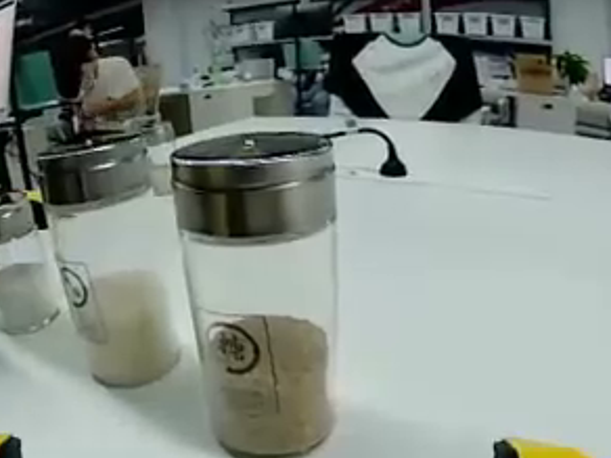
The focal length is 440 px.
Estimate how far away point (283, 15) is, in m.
3.708
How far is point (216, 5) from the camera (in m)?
5.357
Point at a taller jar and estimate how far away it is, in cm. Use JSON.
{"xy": [262, 293], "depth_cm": 13.6}
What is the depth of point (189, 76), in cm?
593.0
